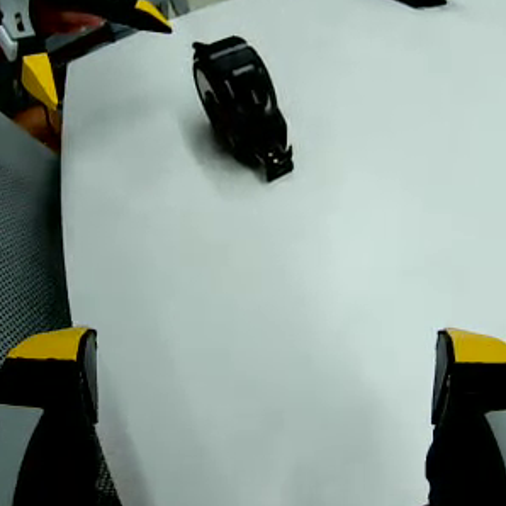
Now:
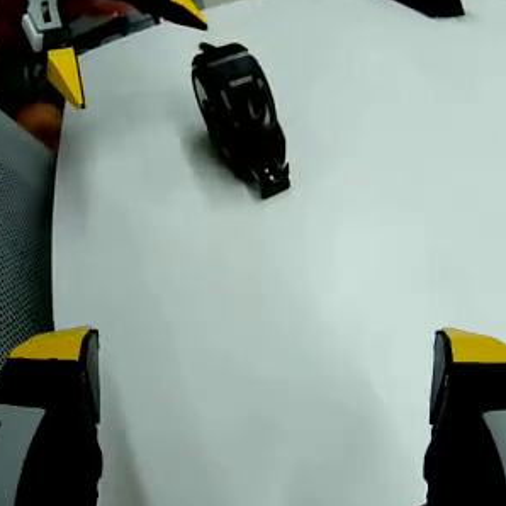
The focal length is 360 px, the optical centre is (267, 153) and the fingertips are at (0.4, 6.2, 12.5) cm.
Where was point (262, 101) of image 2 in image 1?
[263, 88]
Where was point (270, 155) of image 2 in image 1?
[273, 140]
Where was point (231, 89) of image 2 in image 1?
[234, 77]
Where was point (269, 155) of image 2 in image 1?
[271, 140]
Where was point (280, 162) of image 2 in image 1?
[282, 146]
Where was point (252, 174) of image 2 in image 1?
[256, 158]
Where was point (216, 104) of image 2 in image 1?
[220, 93]
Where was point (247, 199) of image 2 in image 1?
[252, 183]
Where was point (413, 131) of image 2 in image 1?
[405, 114]
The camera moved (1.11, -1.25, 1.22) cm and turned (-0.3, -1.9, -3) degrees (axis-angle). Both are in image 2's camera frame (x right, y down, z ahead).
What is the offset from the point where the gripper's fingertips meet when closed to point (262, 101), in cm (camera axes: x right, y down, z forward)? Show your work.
In image 1: (263, 88)
Lens distortion: small
Corrected for the turn = (263, 88) rotated by (0.3, 1.9, 3) degrees = (278, 86)
Disparity in x = 278 − 262 = 16 px
Pixels from centre = 278 − 267 = 11 px
Depth = (focal length × move right − pixels from centre × move ahead) ÷ disparity = (360 × 1.11 − 11 × 1.22) ÷ 16 = (399.6 − 13.42) ÷ 16 = 386.18 ÷ 16 = 24.1 cm
Right of the camera = (x − centre x) × depth ÷ focal length = (262 − 267) × 24.1 ÷ 360 = -0.3 cm
Down from the camera = (y − centre y) × depth ÷ focal length = (101 − 153) × 24.1 ÷ 360 = -3.5 cm
Offset = (right, down, depth) − fingertips = (-0.3, -3.5, 24.1) − (0.4, 6.2, 12.5) = (-0.7, -9.7, 11.6) cm
Is that point where the fingertips would close? no
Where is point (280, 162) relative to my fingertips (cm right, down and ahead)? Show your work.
In image 1: (282, 146)
Lens distortion: small
Corrected for the turn = (282, 146) rotated by (0.3, 1.9, 3) degrees = (294, 145)
Disparity in y = 145 − 162 = -17 px
Pixels from centre = 145 − 153 = -8 px
Depth = (focal length × move down − pixels from centre × move ahead) ÷ disparity = (360 × (-1.25) − (-8) × 1.22) ÷ (-17) = (-450 − (-9.76)) ÷ (-17) = -440.24 ÷ (-17) = 25.9 cm
Right of the camera = (x − centre x) × depth ÷ focal length = (280 − 267) × 25.9 ÷ 360 = 0.9 cm
Down from the camera = (y − centre y) × depth ÷ focal length = (162 − 153) × 25.9 ÷ 360 = 0.6 cm
Offset = (right, down, depth) − fingertips = (0.9, 0.6, 25.9) − (0.4, 6.2, 12.5) = (0.5, -5.6, 13.4) cm
Is that point where the fingertips would close? no
